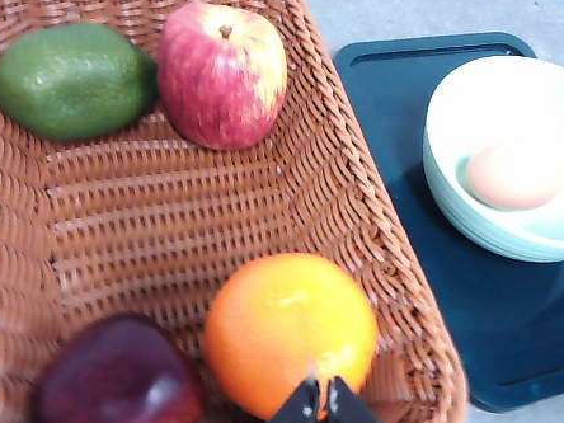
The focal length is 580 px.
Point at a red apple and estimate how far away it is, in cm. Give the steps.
Pixel: (222, 74)
Opposite edges: (221, 5), (221, 149)
Apparent span = 149 - 5 = 144 px
Actual span ≈ 7.7 cm
Depth = focal length * actual span / apparent span = 580 * 7.7 / 144 = 31.0 cm
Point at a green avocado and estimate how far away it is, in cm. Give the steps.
Pixel: (73, 79)
Opposite edges: (67, 24), (79, 139)
Apparent span = sqrt((79 - 67)^2 + (139 - 24)^2) = 116 px
Actual span ≈ 5.8 cm
Depth = focal length * actual span / apparent span = 580 * 5.8 / 116 = 29.0 cm
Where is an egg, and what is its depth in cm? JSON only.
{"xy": [515, 175], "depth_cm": 37.2}
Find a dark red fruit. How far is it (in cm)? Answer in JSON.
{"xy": [114, 395], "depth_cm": 21.6}
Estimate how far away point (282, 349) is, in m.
0.235
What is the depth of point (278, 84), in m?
0.314
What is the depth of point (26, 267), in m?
0.272
